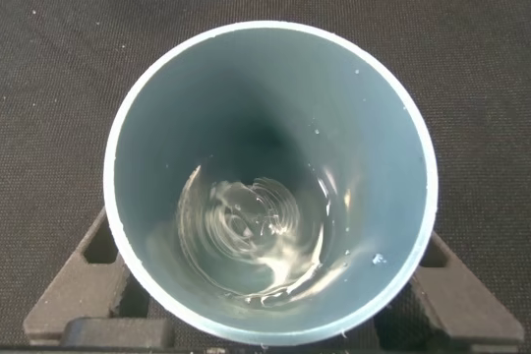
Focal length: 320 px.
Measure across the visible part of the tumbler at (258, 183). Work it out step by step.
Physical size: about 7.4 cm
Edge pixels: (103, 183), (437, 183)
Apparent size = 437 - 103 = 334 px
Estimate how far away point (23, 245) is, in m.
0.16
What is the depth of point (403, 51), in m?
0.19
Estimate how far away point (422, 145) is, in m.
0.07
